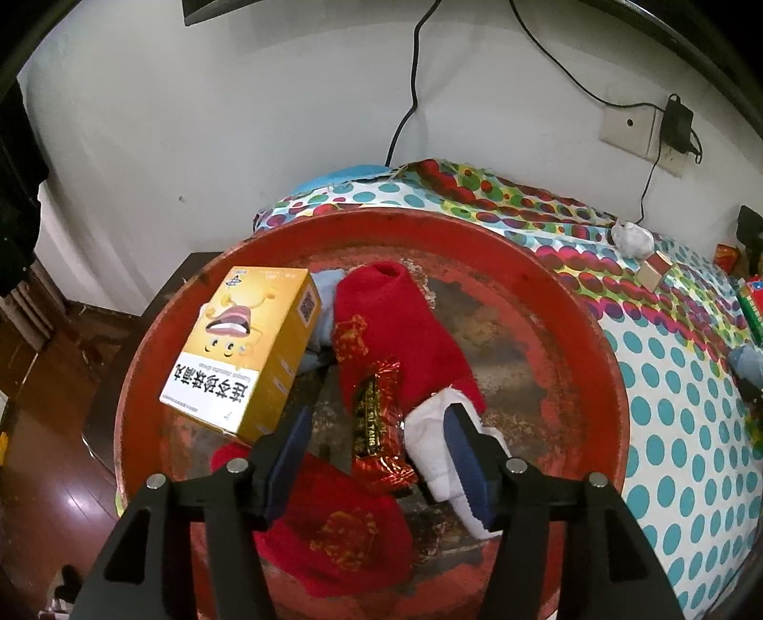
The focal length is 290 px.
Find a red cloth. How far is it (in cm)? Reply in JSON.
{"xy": [382, 315], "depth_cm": 15.2}
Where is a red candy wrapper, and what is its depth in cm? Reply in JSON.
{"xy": [380, 468], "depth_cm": 11.6}
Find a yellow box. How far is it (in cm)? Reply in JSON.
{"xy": [231, 379], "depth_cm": 10.6}
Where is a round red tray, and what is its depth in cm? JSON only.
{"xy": [544, 365], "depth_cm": 17.9}
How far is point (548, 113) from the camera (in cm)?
24.4
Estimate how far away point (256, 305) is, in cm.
12.8
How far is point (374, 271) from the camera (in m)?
0.170
